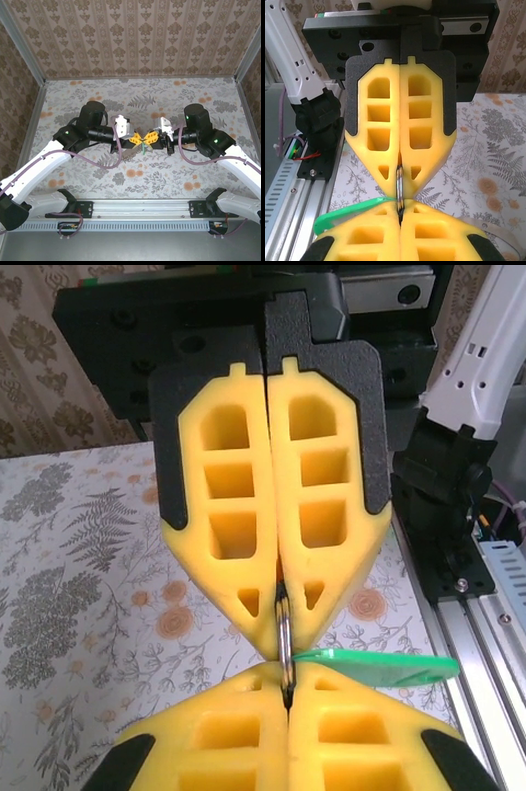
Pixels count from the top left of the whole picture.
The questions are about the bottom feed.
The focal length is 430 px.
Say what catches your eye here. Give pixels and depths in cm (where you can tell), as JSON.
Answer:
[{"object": "keyring", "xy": [284, 626]}, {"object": "green key", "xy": [374, 668], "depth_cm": 9.7}]

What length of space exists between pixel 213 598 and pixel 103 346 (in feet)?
0.235

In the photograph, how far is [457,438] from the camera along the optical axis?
370 millimetres

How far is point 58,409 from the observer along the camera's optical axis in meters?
0.722

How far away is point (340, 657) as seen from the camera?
3.57 inches

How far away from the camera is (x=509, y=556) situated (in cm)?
45.7

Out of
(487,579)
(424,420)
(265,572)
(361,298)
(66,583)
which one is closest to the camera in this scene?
(265,572)

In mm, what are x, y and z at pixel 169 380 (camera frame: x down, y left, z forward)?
(-34, 21, 99)

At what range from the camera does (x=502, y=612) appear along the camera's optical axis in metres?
0.414

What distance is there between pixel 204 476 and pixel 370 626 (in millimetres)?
365

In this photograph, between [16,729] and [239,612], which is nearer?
[239,612]

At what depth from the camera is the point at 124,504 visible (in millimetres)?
599

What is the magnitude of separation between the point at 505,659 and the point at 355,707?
38.5cm

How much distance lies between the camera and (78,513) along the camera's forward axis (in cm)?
59.8

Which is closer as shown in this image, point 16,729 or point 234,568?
point 234,568

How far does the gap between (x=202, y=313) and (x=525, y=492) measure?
0.539 meters

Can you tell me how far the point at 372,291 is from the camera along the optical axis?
11.4cm

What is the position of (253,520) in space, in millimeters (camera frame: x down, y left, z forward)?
(-2, 2, 96)
